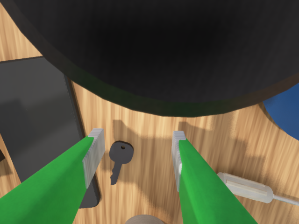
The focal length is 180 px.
Along the direction of approach, how far does the key lie ahead of the tips? Report lengths in centimetres. Round it.
3
What vertical offset, in the gripper frame, lies between the key and the gripper's approach axis? Report lengths in centimetres. Round it.
down by 4
left or right for the phone
left
How far laterally do the gripper fingers have to travel to be aligned with the key? Report lengths in centimetres. Round it.
left by 2
alignment move for the screwdriver? Report lengths in centimetres. Round it.
right by 10, down by 6
